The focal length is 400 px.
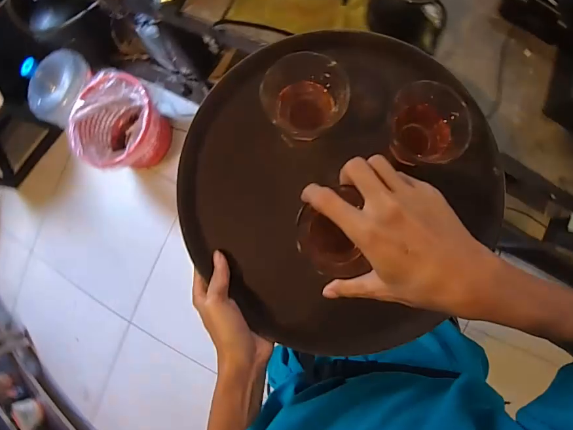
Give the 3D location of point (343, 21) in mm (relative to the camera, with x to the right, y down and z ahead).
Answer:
(89, -305, 577)

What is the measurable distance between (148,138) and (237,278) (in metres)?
1.019

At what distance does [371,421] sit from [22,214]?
1.895 metres

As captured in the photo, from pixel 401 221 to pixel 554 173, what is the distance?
46.3 centimetres

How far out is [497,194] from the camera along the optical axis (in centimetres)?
38.9

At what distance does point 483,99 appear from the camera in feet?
1.845

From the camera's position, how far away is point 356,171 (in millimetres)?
302

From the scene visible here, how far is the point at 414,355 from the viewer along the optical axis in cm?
48.4

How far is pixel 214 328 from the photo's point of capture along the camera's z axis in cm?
37.5

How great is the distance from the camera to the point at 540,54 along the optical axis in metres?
0.555

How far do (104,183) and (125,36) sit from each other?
652 mm

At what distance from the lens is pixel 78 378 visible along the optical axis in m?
1.559

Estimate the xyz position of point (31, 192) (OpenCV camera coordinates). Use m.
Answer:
(-1.217, -0.091, 1.633)

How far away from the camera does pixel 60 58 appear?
122.8 cm

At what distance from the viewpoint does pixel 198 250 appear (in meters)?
0.406

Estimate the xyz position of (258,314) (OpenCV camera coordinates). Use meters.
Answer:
(-0.029, 0.103, 0.407)
